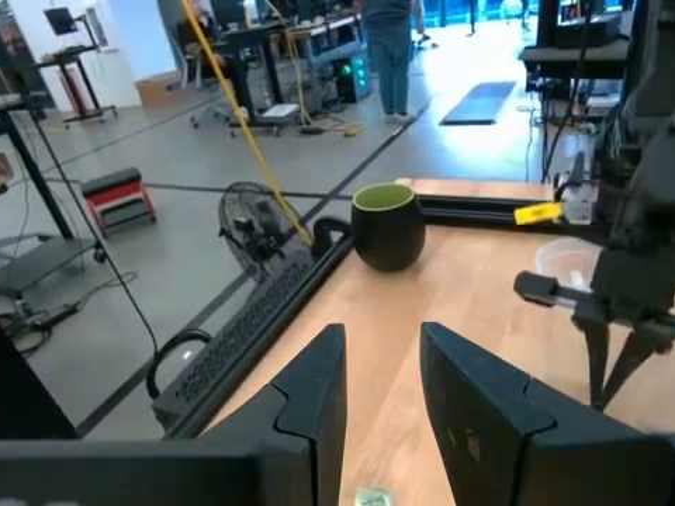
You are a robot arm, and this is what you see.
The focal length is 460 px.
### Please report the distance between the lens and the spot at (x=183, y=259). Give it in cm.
Somewhere near 257.9 centimetres.

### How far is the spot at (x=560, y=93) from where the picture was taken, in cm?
It's 122.6 centimetres away.

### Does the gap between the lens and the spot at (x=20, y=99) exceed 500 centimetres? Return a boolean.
False

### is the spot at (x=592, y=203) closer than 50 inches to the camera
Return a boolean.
True

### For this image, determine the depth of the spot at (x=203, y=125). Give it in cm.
Approximately 513.8 centimetres.

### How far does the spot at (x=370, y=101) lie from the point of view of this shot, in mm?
It's about 4941 millimetres away.

